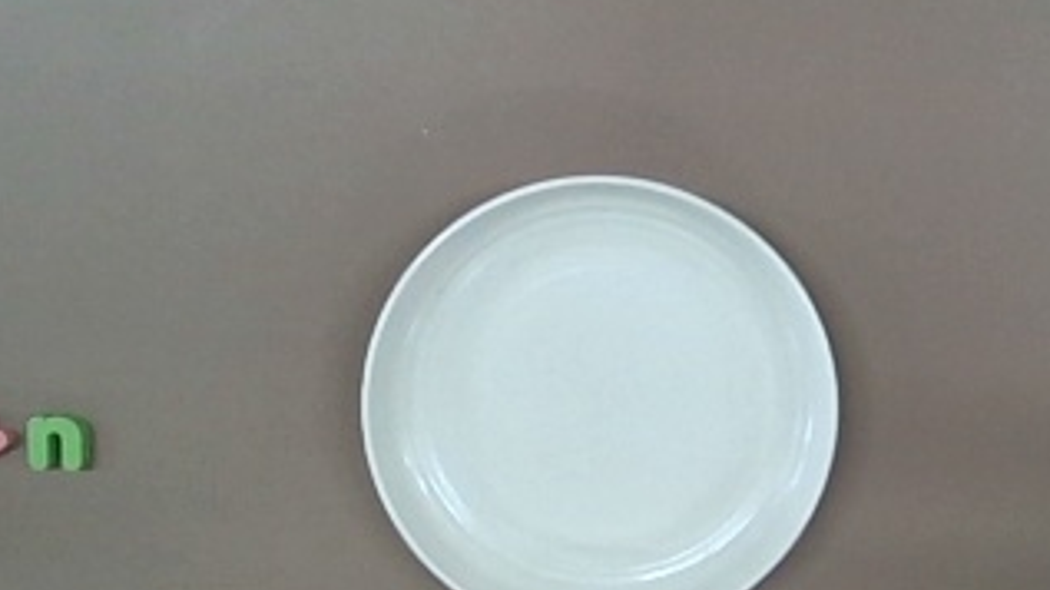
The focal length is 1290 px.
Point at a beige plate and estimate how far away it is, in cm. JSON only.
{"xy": [601, 409], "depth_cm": 55.6}
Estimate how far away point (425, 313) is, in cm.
54.2
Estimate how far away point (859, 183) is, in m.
0.55
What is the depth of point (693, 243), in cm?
54.0
